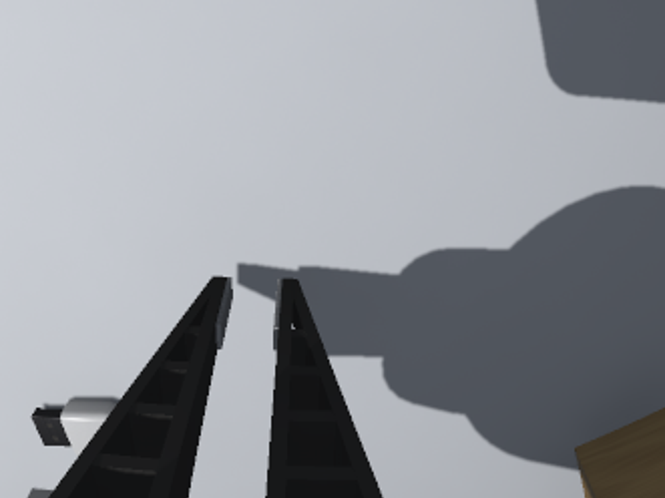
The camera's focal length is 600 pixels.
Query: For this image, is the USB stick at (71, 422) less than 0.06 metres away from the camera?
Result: nope
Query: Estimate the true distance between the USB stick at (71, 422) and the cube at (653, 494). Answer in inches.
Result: roughly 6.6 inches
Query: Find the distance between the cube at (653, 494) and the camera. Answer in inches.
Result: roughly 5.7 inches
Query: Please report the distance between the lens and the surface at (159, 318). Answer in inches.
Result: roughly 6.0 inches
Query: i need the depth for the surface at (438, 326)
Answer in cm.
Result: roughly 15.3 centimetres
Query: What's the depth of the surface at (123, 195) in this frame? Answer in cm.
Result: roughly 13.7 centimetres
